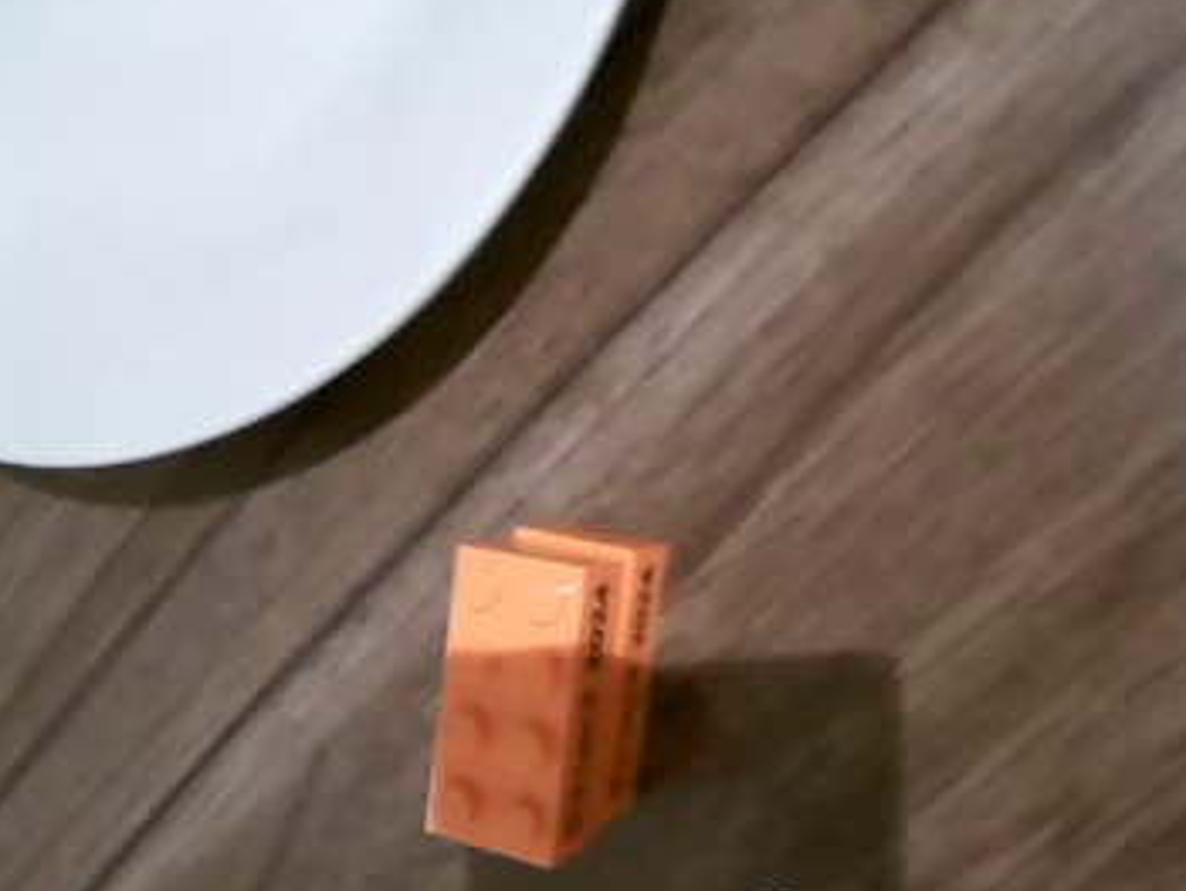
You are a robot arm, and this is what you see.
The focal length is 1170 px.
Query: What's the end-to-end length of the block? Answer in a sentence.
Result: It measures roughly 4.0 cm.
Query: Depth comparison between the block and the plate: which is farther? Tell me briefly.
Result: Probably the plate.
